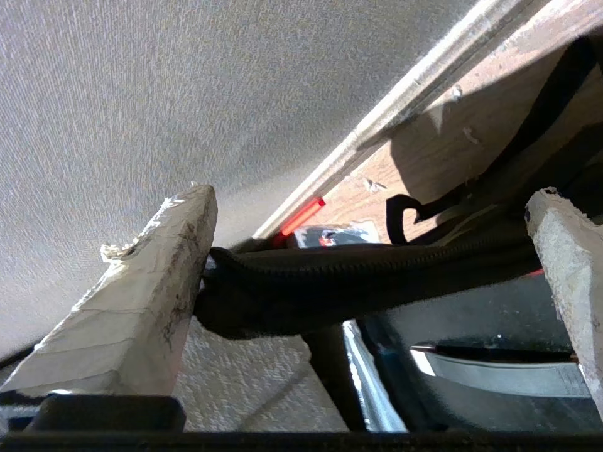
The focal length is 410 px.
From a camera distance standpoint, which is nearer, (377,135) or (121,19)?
(121,19)

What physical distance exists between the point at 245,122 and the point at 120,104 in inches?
3.51

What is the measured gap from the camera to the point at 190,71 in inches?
7.17

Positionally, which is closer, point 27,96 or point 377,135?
point 27,96

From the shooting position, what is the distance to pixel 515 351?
0.27 meters

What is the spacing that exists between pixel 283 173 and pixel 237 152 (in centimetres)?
12.2

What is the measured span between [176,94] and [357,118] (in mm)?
195

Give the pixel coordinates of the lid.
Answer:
(363, 282)

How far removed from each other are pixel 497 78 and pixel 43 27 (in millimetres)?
339

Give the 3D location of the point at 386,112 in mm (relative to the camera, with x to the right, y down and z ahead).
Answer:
(80, -105, 372)

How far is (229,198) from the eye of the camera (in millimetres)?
401

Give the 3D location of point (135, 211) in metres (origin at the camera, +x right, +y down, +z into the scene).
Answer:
(-0.122, -0.011, 0.315)

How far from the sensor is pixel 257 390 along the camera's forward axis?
0.69 metres

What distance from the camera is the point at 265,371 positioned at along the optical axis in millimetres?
707

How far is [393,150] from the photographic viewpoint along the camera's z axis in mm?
483

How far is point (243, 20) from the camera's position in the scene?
166mm

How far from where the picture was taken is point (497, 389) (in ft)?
0.94

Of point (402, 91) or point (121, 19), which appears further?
point (402, 91)
